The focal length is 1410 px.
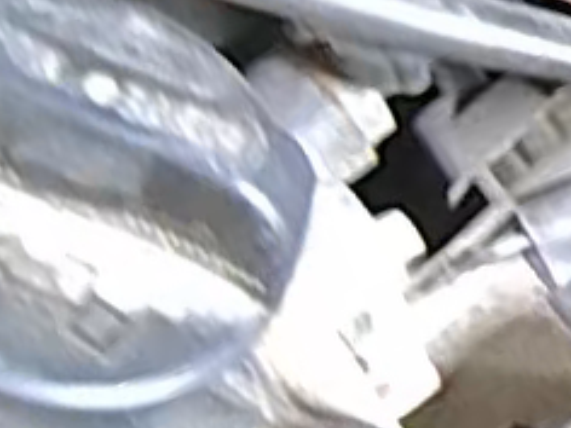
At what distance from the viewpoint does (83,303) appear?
12.9 cm

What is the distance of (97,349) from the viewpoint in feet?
0.418

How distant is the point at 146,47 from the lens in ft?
0.483

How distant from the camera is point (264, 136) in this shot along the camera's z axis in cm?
12.8

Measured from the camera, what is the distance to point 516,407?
26.7 cm

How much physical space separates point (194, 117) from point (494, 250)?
90 millimetres

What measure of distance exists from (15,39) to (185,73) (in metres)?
0.027

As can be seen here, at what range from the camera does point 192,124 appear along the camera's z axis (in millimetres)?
125

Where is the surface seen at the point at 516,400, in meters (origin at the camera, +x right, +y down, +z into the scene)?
(0.043, 0.035, 0.269)

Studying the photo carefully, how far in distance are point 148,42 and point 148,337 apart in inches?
1.36

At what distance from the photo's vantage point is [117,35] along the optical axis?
14.7 cm

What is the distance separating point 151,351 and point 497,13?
79 millimetres

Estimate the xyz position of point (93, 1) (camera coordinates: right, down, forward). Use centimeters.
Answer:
(-2.0, -2.2, 14.7)

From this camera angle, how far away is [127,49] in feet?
0.480

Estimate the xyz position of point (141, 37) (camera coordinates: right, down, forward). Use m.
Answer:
(-0.015, -0.019, 0.147)

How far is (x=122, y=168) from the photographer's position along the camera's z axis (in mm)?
126
